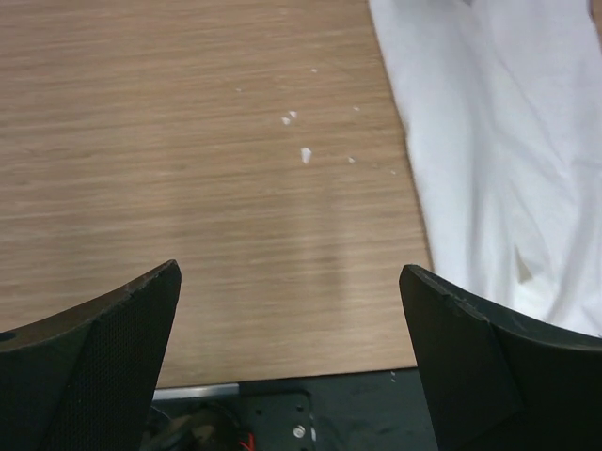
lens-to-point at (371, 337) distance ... 36.8 centimeters
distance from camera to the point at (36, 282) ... 37.6 centimeters
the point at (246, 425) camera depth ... 35.9 centimeters
